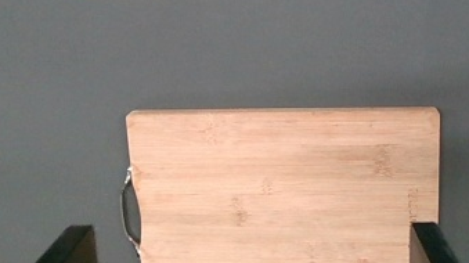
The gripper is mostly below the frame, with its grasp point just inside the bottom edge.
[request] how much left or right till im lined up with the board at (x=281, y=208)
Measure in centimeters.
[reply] Just about 0.1 centimetres right.
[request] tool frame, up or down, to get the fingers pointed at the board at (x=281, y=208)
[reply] Move the gripper down.
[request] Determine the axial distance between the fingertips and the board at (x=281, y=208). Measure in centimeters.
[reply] 40.3 centimetres more.
